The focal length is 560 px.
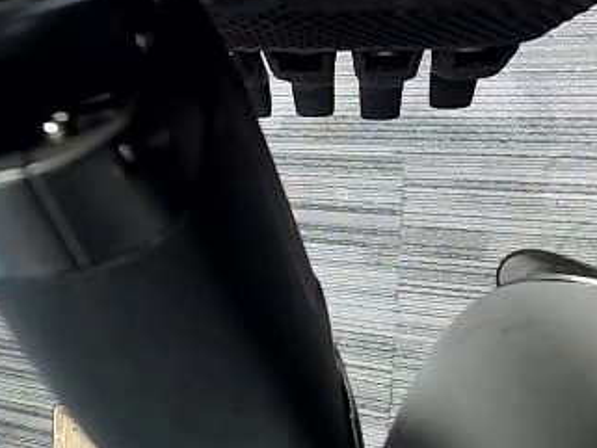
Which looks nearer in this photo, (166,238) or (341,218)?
(166,238)

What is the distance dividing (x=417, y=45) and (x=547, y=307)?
48 millimetres

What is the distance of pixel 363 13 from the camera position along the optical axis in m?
0.076

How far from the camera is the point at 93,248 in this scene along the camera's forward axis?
48 millimetres

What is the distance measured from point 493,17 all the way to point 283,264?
4.9 centimetres

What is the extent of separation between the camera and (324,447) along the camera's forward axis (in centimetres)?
7.3

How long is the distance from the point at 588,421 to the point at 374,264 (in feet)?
1.767

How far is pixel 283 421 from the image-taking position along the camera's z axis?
0.065m

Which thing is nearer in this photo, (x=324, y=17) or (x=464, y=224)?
(x=324, y=17)

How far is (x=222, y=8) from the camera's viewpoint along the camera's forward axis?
70 mm

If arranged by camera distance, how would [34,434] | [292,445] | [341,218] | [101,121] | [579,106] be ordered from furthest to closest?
[34,434], [341,218], [579,106], [292,445], [101,121]

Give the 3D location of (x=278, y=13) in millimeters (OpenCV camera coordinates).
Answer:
(-3, -27, 73)

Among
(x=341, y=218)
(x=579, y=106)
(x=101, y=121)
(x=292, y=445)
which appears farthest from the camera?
(x=341, y=218)

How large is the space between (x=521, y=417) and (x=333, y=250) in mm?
559

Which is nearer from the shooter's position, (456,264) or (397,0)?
(397,0)

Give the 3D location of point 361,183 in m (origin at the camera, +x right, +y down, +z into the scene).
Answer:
(0.072, -0.047, 0.626)

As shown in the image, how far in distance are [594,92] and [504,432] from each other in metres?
0.541

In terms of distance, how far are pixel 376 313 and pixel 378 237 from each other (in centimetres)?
8.6

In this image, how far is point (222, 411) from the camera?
61 mm

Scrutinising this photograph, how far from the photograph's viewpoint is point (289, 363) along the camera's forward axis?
0.205ft

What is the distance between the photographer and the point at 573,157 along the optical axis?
542 millimetres

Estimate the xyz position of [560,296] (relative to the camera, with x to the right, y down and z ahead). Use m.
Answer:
(0.045, 0.012, 0.092)

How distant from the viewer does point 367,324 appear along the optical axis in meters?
0.628
